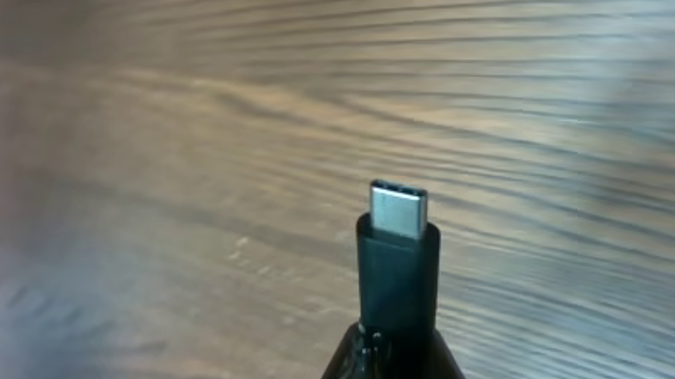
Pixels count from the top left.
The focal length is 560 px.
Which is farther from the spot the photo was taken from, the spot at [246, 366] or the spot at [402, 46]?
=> The spot at [246, 366].
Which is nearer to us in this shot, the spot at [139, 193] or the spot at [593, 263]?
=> The spot at [593, 263].
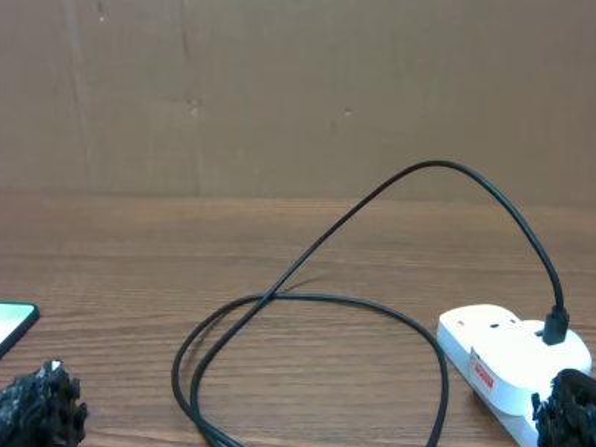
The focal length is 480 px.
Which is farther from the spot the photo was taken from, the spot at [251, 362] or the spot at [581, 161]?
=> The spot at [581, 161].
